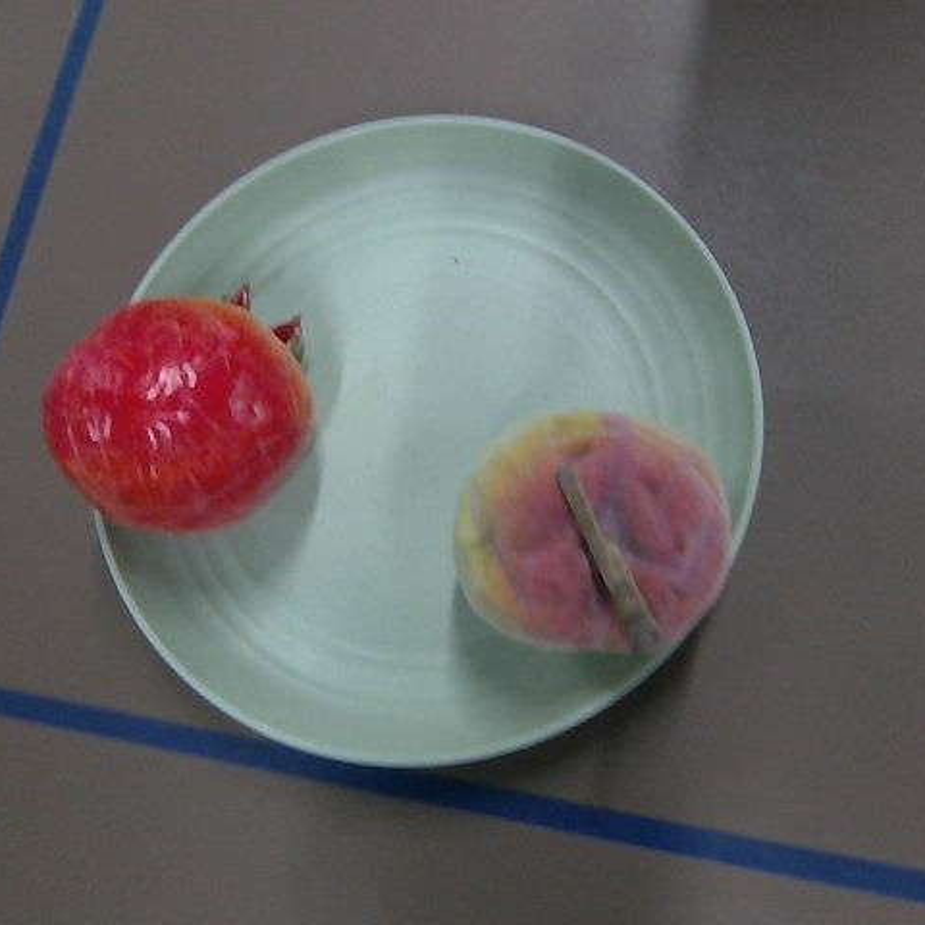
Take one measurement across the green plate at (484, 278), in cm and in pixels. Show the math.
True size ≈ 22.5 cm
Edges: (385, 764), (489, 119)
Apparent size = √((489 − 385)² + (764 − 119)²) = 653 px
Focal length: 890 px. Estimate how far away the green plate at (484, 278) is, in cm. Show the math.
Distance from the camera = focal length × true size ÷ apparent size = 890 × 22.5 ÷ 653 = 30.7 cm
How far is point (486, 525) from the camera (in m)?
0.252
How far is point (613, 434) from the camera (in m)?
0.252
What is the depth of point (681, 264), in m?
0.308
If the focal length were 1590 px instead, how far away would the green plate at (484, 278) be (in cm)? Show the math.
Distance from the camera = focal length × true size ÷ apparent size = 1590 × 22.5 ÷ 653 = 54.8 cm
